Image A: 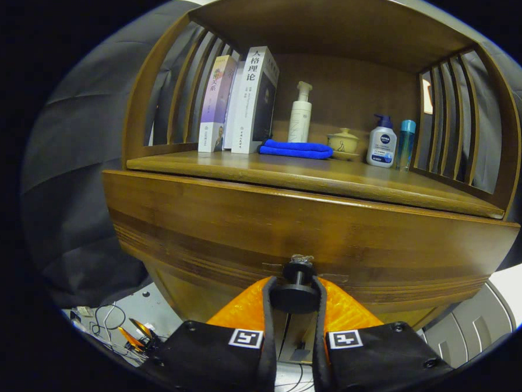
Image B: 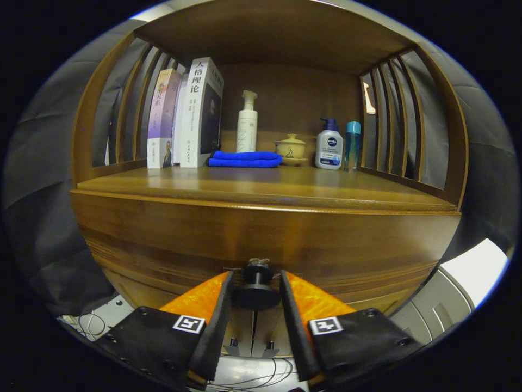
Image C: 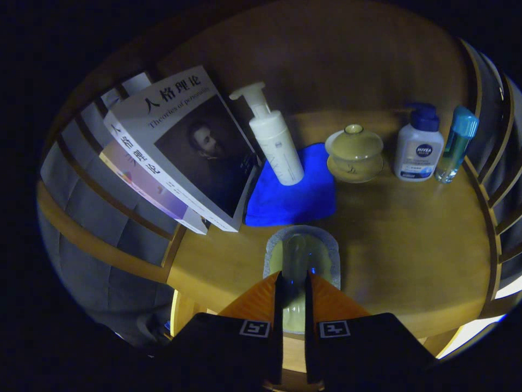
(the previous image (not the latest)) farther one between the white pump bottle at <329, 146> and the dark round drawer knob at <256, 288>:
The white pump bottle.
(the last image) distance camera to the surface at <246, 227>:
29.0 centimeters.
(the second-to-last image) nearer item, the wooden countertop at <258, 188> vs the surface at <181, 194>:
The surface at <181, 194>.
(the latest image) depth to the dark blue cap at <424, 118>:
11.5 centimeters.
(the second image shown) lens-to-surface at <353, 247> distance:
14.0 centimeters.
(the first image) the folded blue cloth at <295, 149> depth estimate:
34.4 centimeters.
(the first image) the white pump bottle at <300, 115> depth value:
38.8 centimeters.
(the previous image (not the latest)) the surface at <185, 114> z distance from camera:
27.7 centimeters.
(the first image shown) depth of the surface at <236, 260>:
16.1 centimeters.
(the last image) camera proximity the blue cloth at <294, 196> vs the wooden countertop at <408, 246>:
The wooden countertop.
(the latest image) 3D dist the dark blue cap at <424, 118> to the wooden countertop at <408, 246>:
18.0 centimeters.
